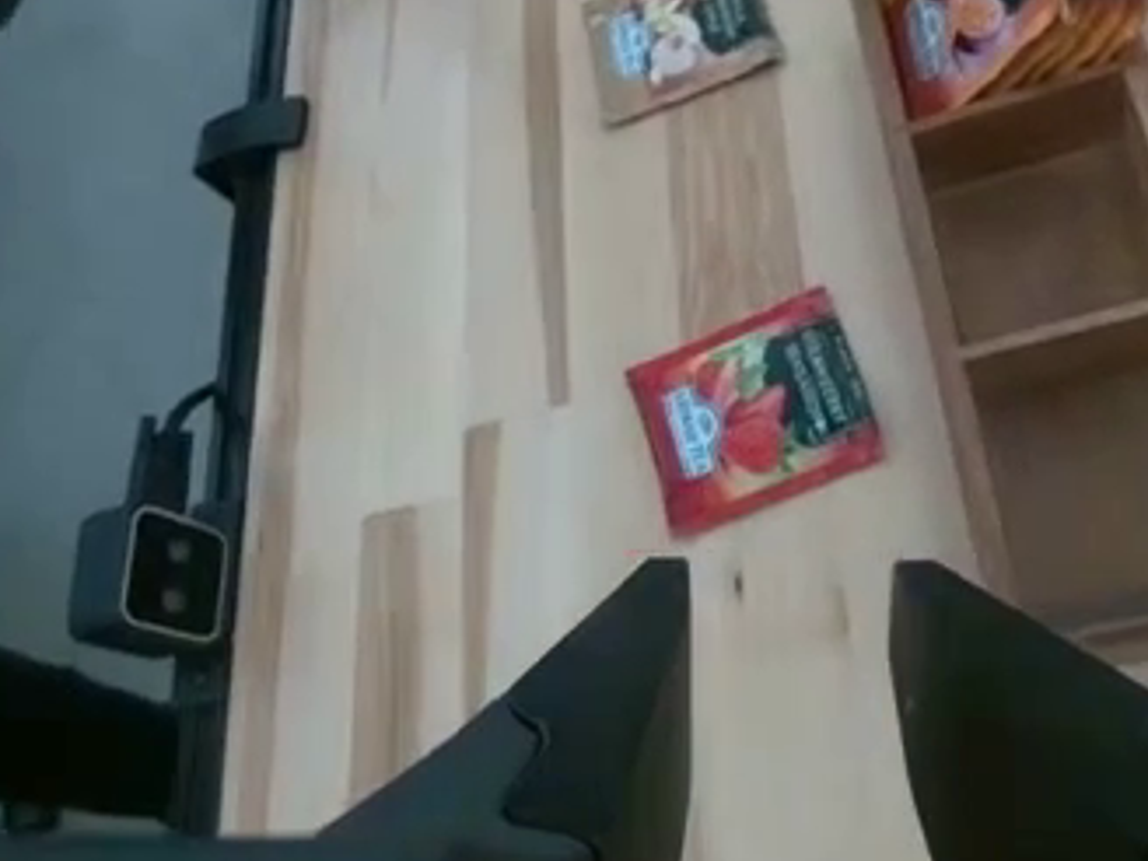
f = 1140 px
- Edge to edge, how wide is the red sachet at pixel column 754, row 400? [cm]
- About 7.2 centimetres
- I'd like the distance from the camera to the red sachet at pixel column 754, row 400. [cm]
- About 37.8 centimetres
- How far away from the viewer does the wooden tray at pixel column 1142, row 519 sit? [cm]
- About 31.7 centimetres
